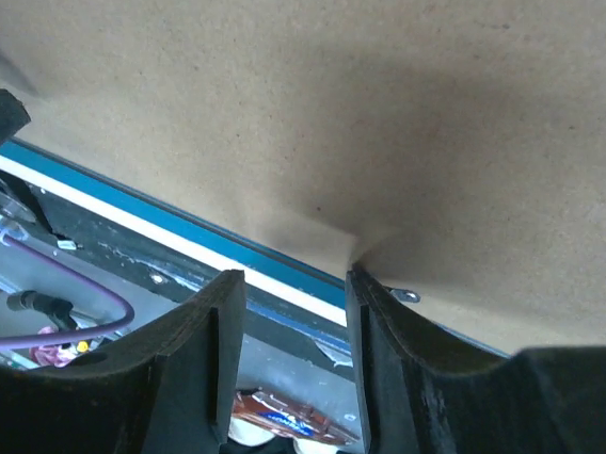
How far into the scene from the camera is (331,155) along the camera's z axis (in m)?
0.107

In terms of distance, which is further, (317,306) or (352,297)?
(317,306)

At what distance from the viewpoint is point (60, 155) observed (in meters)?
0.174

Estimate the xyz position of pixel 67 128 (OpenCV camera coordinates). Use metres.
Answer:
(-0.086, -0.036, 0.153)

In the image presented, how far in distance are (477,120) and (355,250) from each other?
0.067 m

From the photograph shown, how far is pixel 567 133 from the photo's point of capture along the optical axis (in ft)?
0.243

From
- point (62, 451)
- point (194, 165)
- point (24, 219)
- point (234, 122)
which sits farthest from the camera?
point (24, 219)

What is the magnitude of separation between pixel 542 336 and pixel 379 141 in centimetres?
8.8

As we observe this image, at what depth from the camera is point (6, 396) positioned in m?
0.039

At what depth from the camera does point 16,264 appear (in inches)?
19.28

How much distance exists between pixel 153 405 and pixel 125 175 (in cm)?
12.0

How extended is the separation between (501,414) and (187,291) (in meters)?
0.260

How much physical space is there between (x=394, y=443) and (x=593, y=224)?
0.206 feet

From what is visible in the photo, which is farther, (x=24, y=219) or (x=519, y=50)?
(x=24, y=219)

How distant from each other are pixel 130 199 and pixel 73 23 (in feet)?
0.259

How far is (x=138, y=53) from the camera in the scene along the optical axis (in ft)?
0.346

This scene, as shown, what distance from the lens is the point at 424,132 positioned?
0.291 ft

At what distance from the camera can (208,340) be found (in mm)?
97

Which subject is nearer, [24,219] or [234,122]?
[234,122]

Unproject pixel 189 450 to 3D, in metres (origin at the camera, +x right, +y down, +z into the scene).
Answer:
(-0.022, 0.044, 0.082)

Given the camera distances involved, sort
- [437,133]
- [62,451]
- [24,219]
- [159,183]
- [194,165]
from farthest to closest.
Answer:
[24,219] > [159,183] > [194,165] > [437,133] > [62,451]

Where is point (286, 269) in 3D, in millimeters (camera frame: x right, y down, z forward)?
(-6, 16, 163)

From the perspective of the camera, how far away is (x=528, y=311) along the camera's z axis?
4.91 inches
